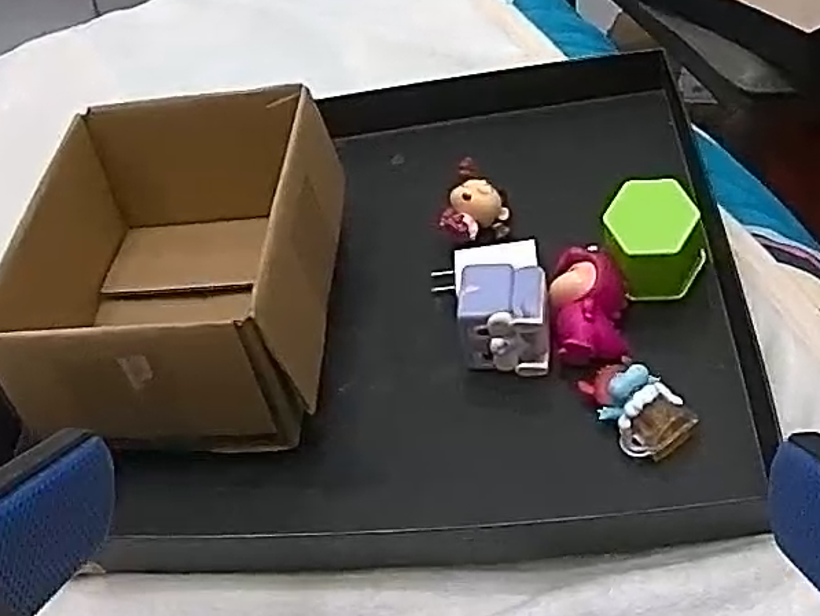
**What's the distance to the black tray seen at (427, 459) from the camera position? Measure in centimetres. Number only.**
49.2

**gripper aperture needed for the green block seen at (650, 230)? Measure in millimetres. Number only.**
52

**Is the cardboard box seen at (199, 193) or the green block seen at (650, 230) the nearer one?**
green block

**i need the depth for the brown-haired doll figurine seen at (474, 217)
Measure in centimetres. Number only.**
59.2

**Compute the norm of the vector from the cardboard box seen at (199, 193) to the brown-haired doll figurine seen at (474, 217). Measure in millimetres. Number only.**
180

